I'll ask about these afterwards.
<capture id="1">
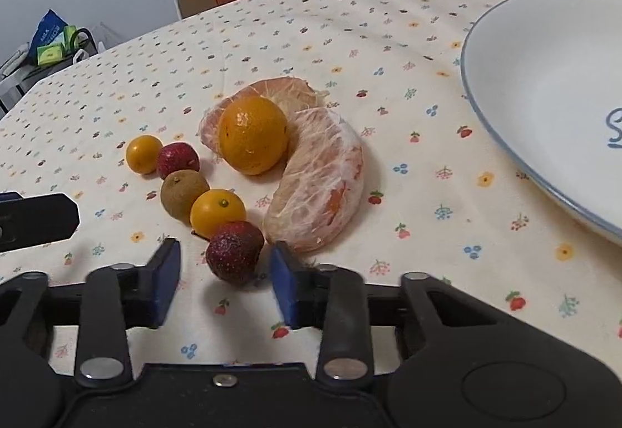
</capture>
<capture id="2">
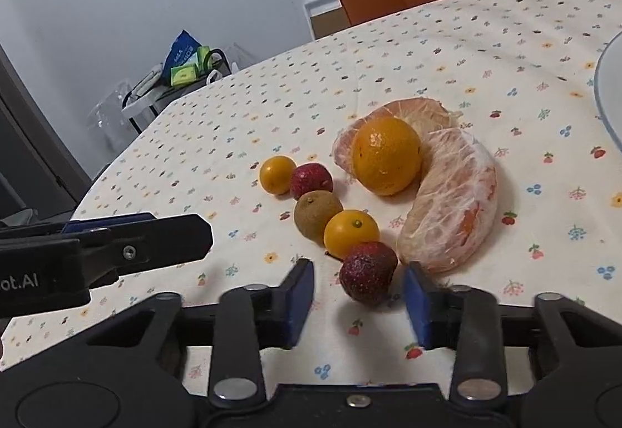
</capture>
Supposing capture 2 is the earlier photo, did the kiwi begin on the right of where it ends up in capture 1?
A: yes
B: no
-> A
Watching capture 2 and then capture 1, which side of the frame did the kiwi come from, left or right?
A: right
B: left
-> A
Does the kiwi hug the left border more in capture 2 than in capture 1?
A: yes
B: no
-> B
